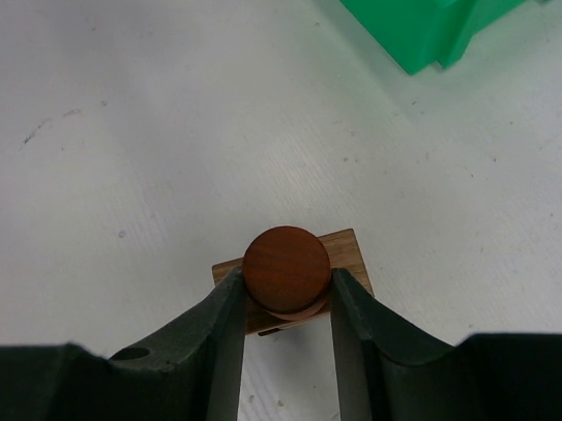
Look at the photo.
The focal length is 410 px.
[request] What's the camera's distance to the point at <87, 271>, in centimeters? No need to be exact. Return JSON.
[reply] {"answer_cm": 24}
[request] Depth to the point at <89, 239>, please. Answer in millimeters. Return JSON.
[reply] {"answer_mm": 242}
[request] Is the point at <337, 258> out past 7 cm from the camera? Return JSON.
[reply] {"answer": true}
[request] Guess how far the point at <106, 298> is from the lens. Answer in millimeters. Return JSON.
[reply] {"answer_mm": 231}
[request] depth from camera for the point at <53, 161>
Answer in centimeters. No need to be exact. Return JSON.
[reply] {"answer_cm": 26}
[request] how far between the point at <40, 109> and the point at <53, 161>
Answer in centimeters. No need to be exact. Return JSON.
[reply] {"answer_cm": 4}
